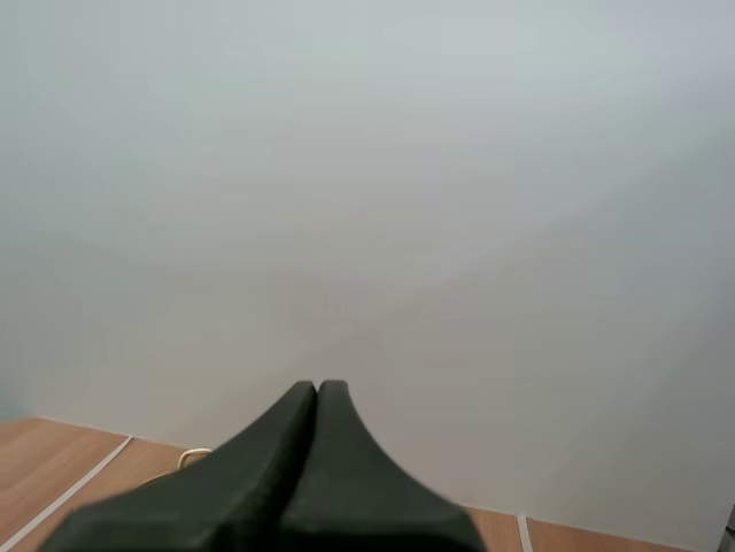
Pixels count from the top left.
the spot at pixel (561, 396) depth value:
576 millimeters
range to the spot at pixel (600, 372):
560 millimeters
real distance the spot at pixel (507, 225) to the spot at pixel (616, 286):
150 millimeters
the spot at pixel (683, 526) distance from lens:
590 millimeters
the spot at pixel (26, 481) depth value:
603 millimeters
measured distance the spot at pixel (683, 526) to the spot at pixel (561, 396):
248 millimeters
